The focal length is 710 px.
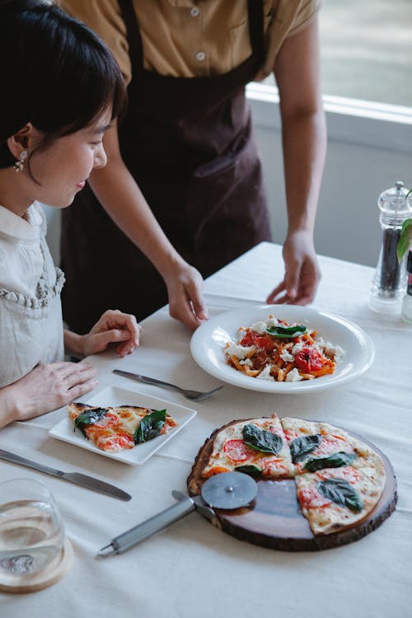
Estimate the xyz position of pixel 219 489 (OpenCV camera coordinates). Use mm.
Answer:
(19, 249, 978)

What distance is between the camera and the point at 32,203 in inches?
54.0

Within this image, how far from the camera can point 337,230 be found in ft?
9.72

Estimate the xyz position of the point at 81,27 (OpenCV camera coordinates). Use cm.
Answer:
(-21, -48, 122)

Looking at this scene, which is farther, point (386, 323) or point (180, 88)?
point (180, 88)

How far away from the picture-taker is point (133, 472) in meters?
1.07

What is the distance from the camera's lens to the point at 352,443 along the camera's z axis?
3.56 ft

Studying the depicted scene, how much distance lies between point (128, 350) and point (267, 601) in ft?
2.29

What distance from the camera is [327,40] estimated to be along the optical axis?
10.7ft

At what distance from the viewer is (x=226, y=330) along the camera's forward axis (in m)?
1.51

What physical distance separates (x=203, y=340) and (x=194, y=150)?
780 mm

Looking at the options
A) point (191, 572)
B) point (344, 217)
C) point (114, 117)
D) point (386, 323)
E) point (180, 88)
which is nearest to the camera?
point (191, 572)

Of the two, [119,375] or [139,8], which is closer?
[119,375]

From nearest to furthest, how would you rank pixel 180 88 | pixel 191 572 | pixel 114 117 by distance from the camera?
pixel 191 572, pixel 114 117, pixel 180 88

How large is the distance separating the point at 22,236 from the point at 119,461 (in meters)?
0.48

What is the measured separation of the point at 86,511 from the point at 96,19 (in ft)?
3.84

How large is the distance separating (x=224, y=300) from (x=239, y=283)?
0.37 feet

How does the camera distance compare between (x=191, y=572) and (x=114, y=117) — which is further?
(x=114, y=117)

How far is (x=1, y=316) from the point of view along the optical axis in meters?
1.26

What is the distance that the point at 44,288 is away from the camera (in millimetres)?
1393

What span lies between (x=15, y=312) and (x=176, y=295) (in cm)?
40

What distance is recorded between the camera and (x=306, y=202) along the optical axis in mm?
1854

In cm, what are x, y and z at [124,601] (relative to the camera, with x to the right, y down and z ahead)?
(-10, 35, 84)
